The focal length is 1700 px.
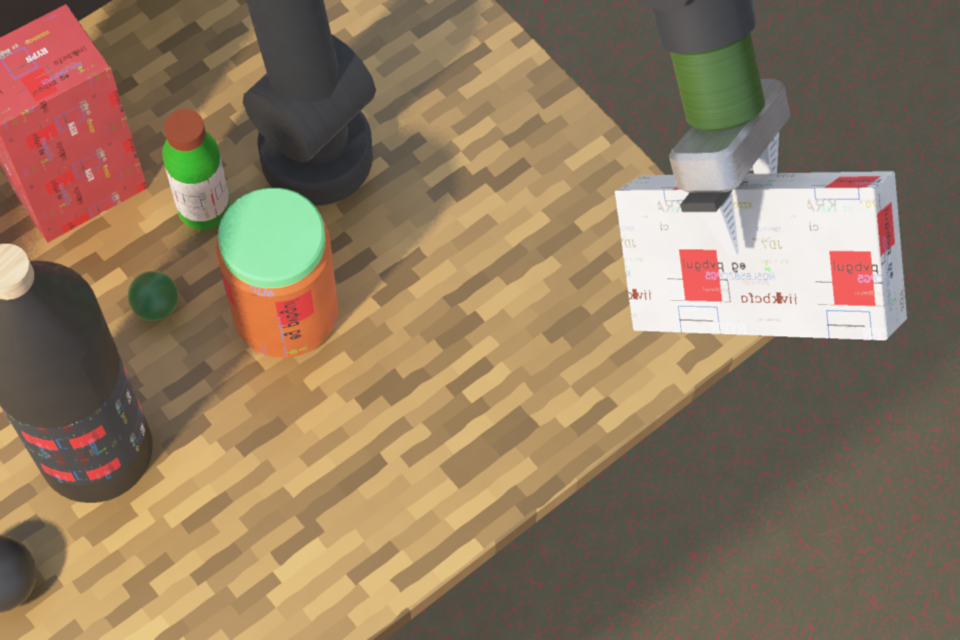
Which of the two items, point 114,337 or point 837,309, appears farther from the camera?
point 114,337

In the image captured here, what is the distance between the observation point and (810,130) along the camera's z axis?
2343 mm

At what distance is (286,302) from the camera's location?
1.255 m

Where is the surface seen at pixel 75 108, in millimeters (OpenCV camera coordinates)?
(-300, -157, 1263)

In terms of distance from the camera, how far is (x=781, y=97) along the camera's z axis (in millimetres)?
1001

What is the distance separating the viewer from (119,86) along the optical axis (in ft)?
4.765

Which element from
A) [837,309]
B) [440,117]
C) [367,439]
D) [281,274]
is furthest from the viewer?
[440,117]

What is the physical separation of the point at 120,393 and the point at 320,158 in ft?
0.950

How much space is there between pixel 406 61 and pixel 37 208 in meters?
0.342

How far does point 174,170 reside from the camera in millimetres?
1316

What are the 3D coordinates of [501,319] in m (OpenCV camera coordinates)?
(0.017, 0.000, 1.368)

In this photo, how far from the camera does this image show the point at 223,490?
1.300 meters

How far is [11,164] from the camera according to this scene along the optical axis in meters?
1.285

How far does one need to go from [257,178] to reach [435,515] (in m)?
0.330

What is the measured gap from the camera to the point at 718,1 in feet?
3.035

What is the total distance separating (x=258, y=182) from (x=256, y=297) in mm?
196

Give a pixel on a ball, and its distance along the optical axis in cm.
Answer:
[152, 295], 132.7 cm

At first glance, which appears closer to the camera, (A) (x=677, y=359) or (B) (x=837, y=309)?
(B) (x=837, y=309)

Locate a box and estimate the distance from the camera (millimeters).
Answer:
(781, 265), 1003 millimeters
